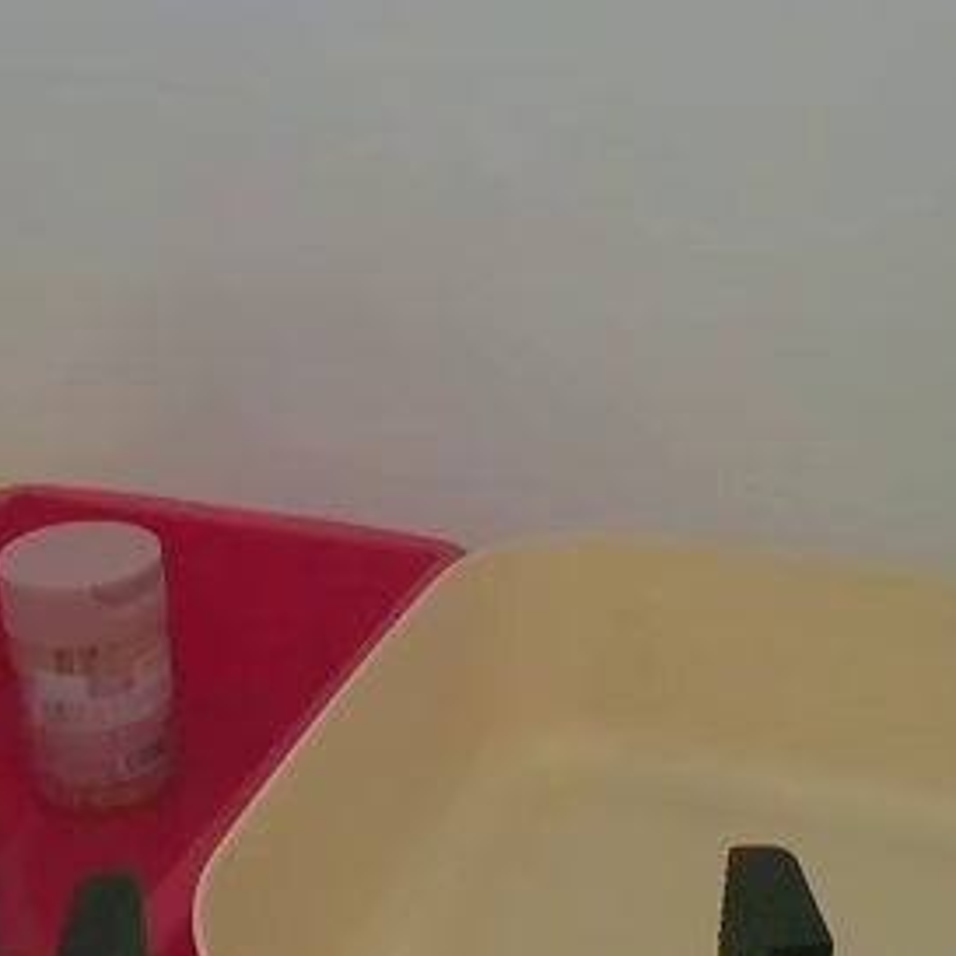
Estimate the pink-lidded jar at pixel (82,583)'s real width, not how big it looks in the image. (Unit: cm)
4
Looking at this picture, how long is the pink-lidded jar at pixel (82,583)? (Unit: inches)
3
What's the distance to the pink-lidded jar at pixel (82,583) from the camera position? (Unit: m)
0.40
